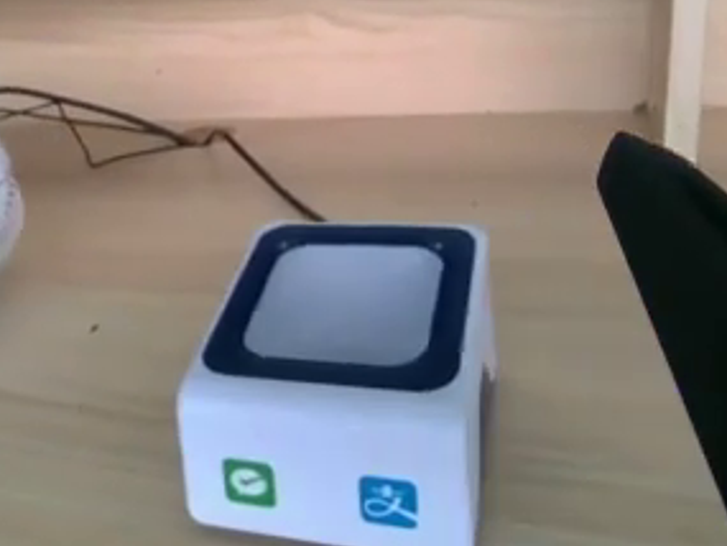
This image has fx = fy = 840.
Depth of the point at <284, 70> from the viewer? about 66.6cm
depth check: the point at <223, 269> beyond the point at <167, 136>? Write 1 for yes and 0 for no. 0
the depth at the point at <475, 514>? about 27.9cm
